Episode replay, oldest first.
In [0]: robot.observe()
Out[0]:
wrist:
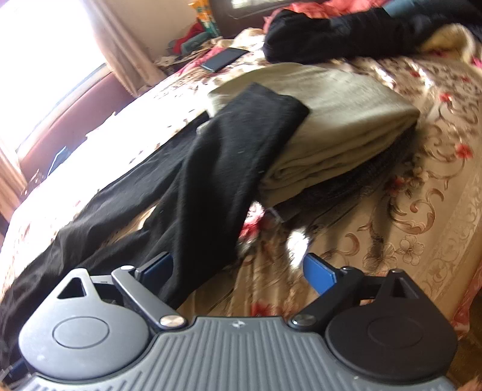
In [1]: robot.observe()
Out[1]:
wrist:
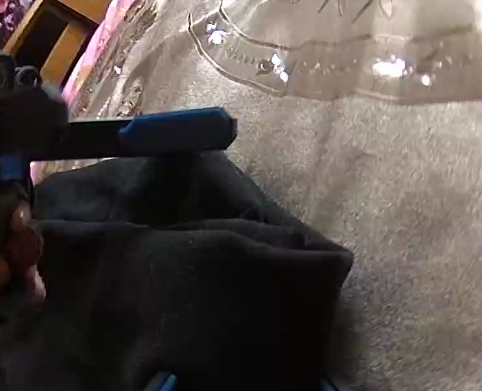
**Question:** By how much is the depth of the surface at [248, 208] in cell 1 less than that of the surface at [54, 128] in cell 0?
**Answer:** 131.0 cm

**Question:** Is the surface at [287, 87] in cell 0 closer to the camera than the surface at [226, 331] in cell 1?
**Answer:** no

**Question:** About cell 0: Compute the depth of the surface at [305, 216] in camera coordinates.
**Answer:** about 20.5 cm

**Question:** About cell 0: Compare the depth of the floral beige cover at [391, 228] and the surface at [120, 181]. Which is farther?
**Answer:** the surface at [120, 181]

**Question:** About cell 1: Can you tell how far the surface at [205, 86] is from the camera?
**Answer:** about 31.4 cm

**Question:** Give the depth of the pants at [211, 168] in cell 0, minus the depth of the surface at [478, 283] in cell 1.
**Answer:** 6.8 cm

